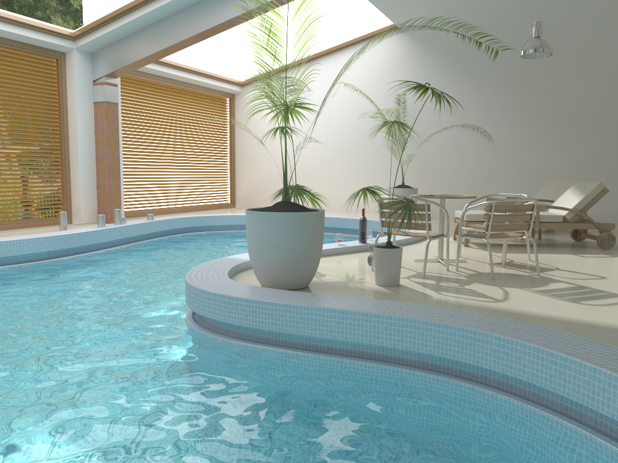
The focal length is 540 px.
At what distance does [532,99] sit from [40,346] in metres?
10.5

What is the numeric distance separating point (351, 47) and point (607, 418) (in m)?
11.4

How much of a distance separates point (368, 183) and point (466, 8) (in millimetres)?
4329

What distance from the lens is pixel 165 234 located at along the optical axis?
10.1 meters

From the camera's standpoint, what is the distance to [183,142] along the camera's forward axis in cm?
1277

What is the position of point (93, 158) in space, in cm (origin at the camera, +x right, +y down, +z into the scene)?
(-392, -133, 973)

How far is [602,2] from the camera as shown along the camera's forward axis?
34.2 ft

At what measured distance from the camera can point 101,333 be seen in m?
4.02

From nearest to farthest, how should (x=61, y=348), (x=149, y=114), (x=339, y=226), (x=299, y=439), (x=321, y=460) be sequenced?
(x=321, y=460)
(x=299, y=439)
(x=61, y=348)
(x=339, y=226)
(x=149, y=114)

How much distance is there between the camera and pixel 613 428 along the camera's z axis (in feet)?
8.15

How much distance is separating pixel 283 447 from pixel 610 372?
1.49 meters

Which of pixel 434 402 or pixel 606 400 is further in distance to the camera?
pixel 434 402

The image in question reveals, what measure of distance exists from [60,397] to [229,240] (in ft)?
22.1

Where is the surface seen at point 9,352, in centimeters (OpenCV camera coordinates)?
(-200, 81, 357)

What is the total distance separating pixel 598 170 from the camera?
10702 millimetres

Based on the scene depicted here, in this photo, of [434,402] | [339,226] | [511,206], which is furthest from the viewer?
[339,226]

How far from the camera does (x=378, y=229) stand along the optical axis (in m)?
9.91

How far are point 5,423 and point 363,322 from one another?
2007 millimetres

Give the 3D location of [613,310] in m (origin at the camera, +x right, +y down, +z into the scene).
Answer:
(2.14, 0.56, 3.76)

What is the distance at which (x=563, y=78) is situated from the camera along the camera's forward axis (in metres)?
10.8

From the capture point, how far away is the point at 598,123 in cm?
1063

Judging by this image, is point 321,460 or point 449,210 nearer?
point 321,460

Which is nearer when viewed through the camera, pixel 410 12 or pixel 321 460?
pixel 321 460
